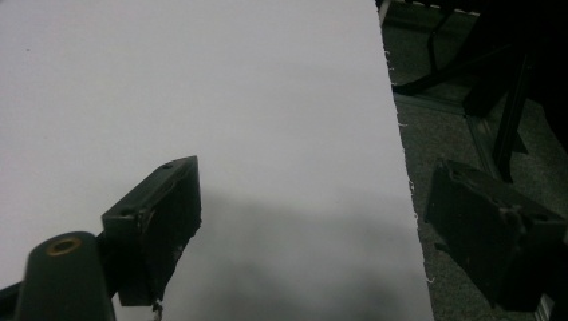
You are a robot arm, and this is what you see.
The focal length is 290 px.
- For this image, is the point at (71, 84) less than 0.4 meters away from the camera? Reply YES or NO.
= YES
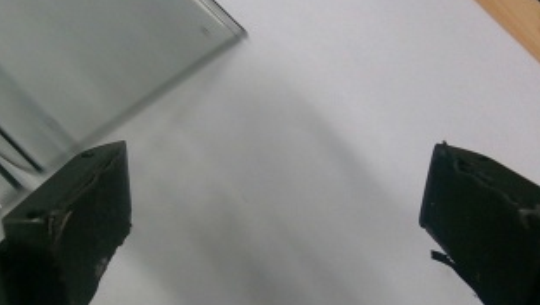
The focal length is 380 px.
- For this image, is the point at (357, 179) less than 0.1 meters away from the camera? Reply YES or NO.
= NO
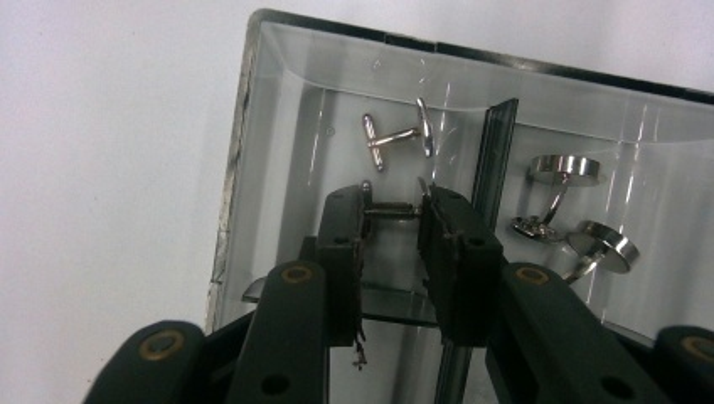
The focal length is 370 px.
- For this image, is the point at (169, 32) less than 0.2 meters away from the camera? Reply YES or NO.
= YES
